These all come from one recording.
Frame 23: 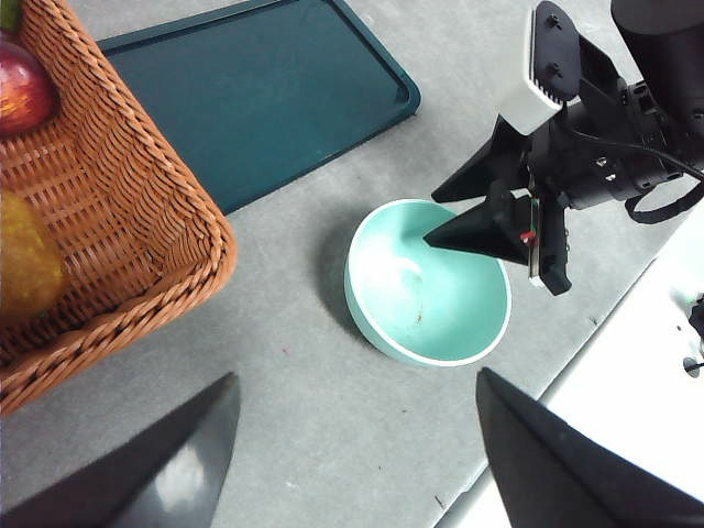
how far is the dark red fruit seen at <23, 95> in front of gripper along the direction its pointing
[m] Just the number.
0.195
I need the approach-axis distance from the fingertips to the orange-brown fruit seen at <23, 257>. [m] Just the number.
0.129
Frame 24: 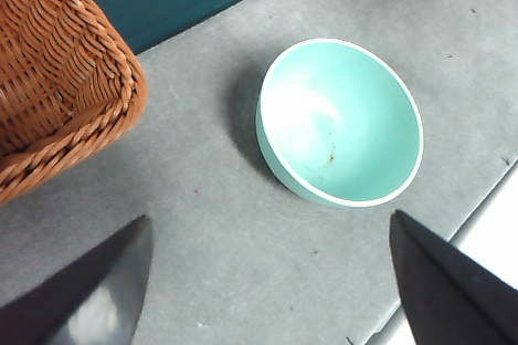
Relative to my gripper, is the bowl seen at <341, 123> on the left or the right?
right
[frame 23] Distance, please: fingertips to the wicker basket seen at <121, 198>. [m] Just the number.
0.256
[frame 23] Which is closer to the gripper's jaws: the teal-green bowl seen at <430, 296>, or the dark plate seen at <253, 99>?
teal-green bowl
